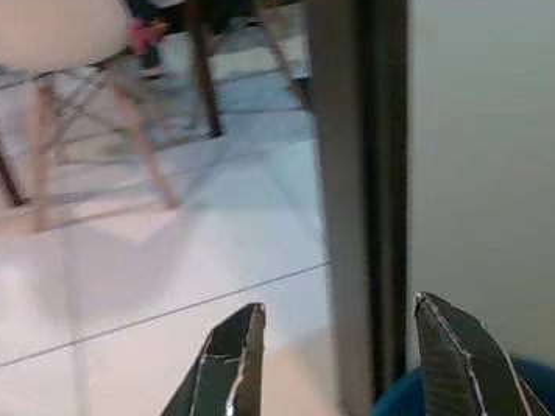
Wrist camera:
- Can you see whether the surface at 201,382 or the surface at 357,169 is farther from the camera?
- The surface at 357,169
- Can you see whether the surface at 367,250 or the surface at 233,356 is farther from the camera?
- The surface at 367,250
- Can you see whether the surface at 328,153 or the surface at 445,13 is farther from the camera?
- The surface at 328,153
- From the camera, how far is the surface at 92,338?
- 1.244m
- Next, the distance between the surface at 201,382 and the surface at 357,169.
- 0.580m
- Estimate how far the surface at 445,13 lies from the surface at 233,356 in the physical scene.
- 0.483m
- what is distance between the surface at 92,338 and the surface at 367,250
- 0.737m
